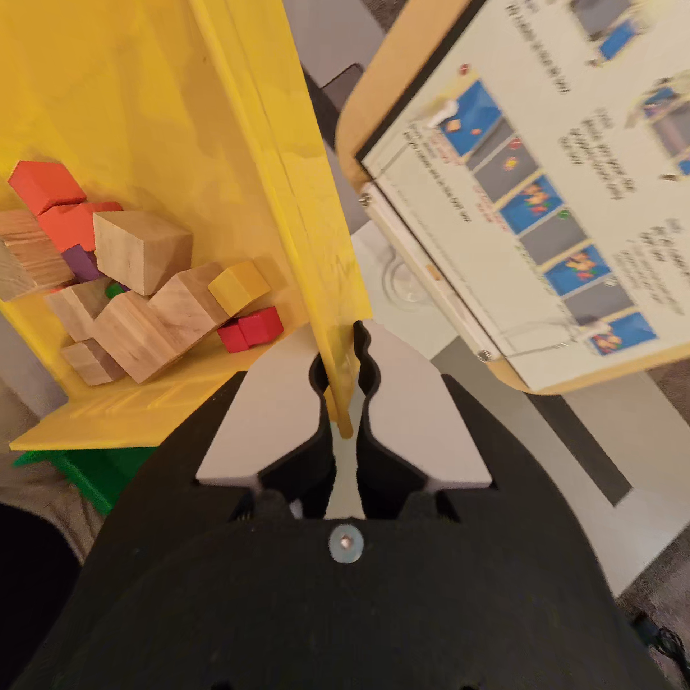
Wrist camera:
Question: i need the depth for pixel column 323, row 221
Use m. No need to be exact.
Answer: 0.12

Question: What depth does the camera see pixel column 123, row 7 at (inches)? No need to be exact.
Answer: 6

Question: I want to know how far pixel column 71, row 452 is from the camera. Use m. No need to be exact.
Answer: 0.38

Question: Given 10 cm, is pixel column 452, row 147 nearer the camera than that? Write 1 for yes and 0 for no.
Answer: 0

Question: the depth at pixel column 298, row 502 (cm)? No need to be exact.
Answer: 38

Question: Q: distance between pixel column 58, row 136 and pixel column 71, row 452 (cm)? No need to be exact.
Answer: 38

